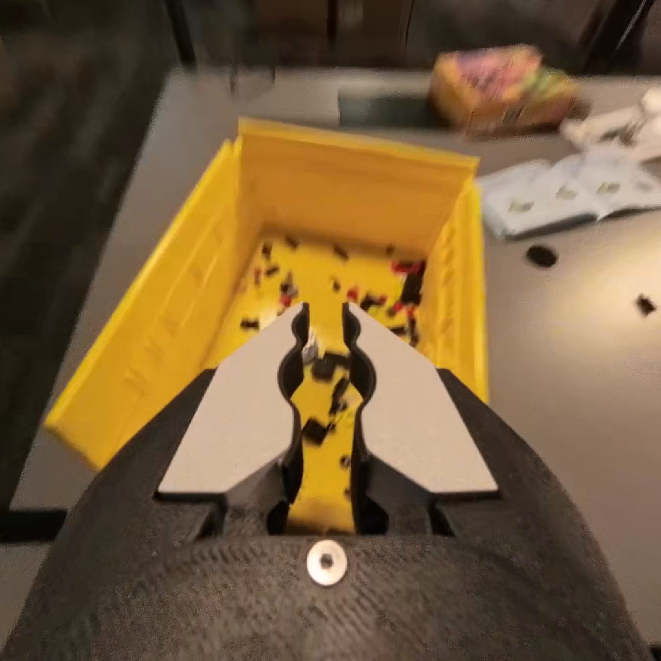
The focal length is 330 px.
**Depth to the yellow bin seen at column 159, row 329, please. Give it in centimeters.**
That's 22.4 centimeters.

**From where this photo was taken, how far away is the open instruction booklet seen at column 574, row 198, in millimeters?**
The depth is 401 millimeters.

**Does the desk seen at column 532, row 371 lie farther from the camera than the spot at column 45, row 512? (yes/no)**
yes

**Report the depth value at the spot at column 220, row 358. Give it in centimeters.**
28.7 centimeters.

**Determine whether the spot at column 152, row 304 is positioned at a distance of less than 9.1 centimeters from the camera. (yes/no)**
no

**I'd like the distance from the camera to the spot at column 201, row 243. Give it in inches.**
10.2 inches from the camera.

